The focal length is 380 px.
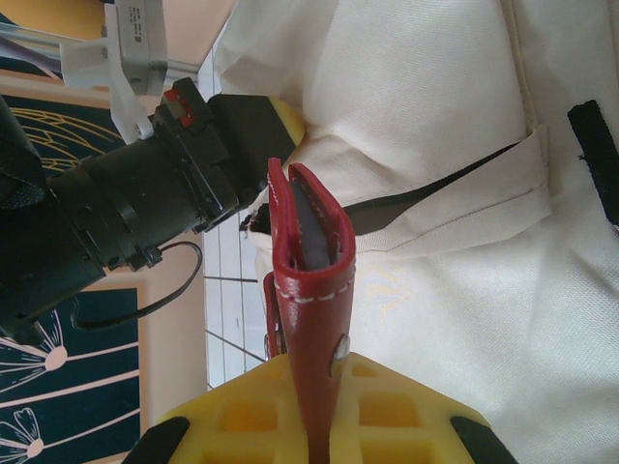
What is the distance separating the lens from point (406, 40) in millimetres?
185

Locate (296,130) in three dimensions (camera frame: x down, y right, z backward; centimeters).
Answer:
(-6.8, -0.8, -24.4)

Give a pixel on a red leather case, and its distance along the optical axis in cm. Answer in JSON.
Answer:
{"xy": [311, 261], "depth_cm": 6.3}

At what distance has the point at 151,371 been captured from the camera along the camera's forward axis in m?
0.740

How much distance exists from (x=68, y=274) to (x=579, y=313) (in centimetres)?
22.2

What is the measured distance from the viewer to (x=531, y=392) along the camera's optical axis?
171mm

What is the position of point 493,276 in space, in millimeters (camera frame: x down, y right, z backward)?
(20, 89, -184)

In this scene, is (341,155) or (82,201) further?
(341,155)

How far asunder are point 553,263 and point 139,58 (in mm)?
230

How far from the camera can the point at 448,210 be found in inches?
6.89

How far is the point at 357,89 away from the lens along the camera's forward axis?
20.5cm

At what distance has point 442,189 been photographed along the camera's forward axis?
0.572 feet

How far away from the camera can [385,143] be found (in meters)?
0.199

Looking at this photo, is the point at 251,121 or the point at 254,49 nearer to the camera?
the point at 251,121

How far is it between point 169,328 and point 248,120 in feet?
2.103

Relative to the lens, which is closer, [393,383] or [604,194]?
[393,383]

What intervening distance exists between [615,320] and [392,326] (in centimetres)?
12.0

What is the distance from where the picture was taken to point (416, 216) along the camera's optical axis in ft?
0.616
